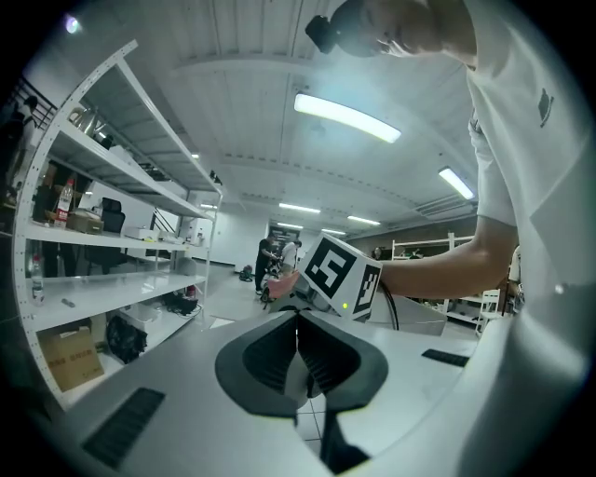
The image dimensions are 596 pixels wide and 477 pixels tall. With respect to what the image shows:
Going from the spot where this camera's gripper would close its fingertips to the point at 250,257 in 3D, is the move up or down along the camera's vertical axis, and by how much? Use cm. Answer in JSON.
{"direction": "down", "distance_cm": 64.8}

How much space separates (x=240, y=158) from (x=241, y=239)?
3.486 m

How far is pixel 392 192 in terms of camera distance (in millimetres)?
3111

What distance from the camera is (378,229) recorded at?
17.141 ft

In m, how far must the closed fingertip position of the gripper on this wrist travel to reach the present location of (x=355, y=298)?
0.049

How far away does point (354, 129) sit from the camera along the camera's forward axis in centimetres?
165.8

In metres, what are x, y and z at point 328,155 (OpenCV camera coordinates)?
(0.580, -1.576, 2.344)

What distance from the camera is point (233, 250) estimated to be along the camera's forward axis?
542.4 centimetres

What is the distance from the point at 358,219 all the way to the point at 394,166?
2393 millimetres

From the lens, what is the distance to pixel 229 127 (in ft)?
5.993

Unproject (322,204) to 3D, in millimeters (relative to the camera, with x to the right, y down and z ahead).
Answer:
(891, -1240, 4743)

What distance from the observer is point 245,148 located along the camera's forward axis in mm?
2387

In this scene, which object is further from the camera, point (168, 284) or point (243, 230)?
point (243, 230)

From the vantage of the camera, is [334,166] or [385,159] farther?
[334,166]

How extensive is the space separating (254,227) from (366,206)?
13.951 feet

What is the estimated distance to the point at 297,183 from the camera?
11.615ft

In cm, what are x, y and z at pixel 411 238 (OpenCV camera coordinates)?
(394.9, -4.8, 410.6)

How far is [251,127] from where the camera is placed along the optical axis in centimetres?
184.7

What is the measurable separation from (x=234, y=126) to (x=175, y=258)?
230.2cm

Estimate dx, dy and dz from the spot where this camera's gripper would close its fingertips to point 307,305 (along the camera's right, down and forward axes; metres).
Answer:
(0.007, 0.033, 0.069)

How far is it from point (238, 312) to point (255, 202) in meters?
3.688

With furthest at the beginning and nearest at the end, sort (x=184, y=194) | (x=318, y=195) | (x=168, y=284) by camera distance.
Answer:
(x=318, y=195), (x=184, y=194), (x=168, y=284)

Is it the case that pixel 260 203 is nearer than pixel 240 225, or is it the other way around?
pixel 260 203

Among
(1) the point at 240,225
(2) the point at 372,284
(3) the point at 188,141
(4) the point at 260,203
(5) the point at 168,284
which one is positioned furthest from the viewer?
(1) the point at 240,225

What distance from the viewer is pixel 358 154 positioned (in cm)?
214.4

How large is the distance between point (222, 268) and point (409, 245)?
6846 millimetres

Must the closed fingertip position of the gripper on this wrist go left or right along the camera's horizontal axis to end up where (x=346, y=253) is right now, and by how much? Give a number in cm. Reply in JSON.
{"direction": "right", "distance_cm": 4.3}
